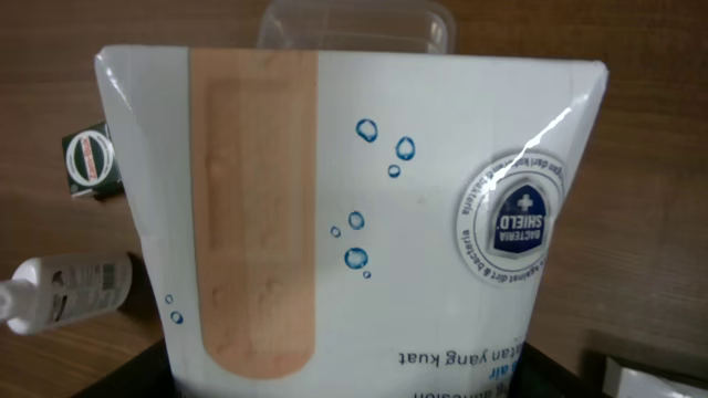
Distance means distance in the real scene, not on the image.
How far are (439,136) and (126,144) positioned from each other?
1.96 inches

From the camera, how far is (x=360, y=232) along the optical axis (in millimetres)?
58

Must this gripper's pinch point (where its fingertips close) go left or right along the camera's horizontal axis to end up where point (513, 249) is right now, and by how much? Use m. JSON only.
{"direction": "right", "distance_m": 0.027}

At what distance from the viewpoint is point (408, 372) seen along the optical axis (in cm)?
6.2

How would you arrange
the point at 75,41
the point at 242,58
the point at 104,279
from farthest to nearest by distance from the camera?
1. the point at 75,41
2. the point at 104,279
3. the point at 242,58

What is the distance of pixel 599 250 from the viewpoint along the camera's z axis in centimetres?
29.0

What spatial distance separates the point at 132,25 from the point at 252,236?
438 mm

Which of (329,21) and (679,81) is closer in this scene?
(329,21)

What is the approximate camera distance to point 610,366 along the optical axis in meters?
0.28

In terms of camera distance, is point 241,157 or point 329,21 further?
point 329,21

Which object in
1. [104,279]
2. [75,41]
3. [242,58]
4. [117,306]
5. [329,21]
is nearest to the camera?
[242,58]

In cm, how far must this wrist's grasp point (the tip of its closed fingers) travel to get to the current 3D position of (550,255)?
26.1

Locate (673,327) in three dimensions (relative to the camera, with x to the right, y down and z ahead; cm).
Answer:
(25.1, 10.1, 27.7)

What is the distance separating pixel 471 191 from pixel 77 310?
37.9cm

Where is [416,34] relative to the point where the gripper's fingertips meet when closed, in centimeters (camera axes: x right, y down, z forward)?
(4.5, -14.7, 15.1)

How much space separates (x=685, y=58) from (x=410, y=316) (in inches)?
14.63

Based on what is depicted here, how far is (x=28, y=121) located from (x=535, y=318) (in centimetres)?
55.9

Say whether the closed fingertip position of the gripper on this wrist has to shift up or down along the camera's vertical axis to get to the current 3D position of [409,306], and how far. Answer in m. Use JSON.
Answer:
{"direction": "up", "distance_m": 0.017}

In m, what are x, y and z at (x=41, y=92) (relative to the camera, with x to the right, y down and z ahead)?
(-0.348, -0.119, 0.400)

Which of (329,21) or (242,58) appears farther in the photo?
(329,21)

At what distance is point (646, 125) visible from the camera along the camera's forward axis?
0.952 ft

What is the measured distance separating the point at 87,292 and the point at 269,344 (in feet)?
1.13

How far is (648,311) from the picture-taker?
281mm

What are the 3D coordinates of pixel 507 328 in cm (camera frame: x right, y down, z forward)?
(2.7, 2.3, 6.2)

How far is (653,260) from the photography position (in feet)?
0.93

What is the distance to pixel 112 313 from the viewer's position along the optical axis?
0.36m

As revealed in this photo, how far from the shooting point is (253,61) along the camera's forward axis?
5.4cm
